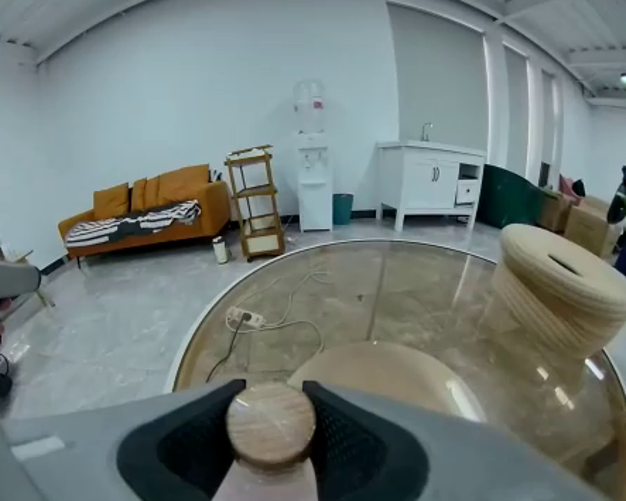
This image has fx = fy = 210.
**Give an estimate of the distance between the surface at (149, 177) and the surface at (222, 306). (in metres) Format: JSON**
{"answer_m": 2.314}

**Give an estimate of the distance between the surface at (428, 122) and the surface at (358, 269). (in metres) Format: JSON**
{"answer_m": 2.274}

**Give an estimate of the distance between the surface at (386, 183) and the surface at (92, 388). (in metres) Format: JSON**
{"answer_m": 2.493}

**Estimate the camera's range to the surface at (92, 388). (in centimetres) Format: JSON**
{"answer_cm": 43.3}

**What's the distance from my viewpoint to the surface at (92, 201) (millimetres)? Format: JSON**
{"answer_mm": 1686}

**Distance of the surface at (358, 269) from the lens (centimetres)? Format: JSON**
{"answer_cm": 49.4}

